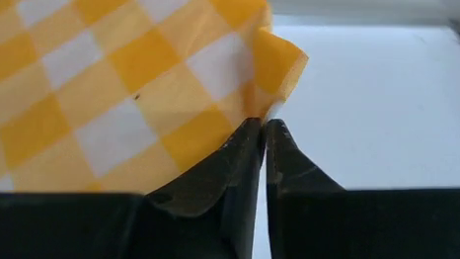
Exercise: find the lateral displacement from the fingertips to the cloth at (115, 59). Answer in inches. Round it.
Left: 3 inches
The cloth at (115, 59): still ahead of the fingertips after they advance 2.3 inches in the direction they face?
No
